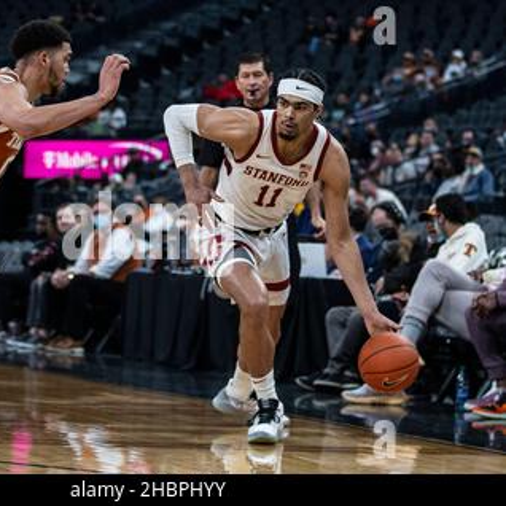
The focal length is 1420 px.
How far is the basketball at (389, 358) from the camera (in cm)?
666.0
